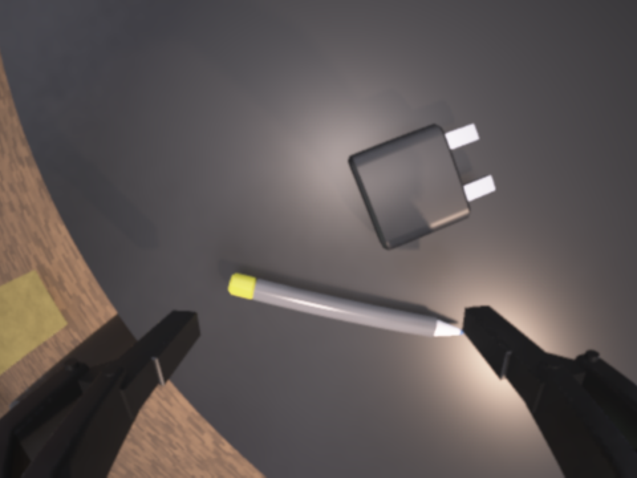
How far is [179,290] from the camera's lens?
15.2cm

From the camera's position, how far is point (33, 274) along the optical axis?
1.097m

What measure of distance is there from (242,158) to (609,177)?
187 millimetres

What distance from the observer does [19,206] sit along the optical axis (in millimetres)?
1057

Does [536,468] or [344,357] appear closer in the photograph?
[344,357]

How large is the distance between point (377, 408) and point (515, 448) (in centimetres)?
11.6

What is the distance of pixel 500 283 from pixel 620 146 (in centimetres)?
10.6

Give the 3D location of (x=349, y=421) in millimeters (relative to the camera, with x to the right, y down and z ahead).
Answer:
(16, 101, 166)

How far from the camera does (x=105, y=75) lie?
0.425 ft

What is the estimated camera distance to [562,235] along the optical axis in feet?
0.452

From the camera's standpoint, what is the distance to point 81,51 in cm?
12.6

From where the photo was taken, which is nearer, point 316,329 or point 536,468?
point 316,329

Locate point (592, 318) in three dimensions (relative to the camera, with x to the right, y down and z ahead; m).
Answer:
(0.161, 0.047, 0.147)

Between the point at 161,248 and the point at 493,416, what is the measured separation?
0.207m

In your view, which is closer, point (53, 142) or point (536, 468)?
point (53, 142)

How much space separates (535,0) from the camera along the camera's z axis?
0.365 ft

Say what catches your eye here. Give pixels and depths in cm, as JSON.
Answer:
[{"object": "charger", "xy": [416, 183], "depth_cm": 11.7}, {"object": "pen", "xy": [339, 307], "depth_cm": 14.1}]

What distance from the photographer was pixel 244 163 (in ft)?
0.451
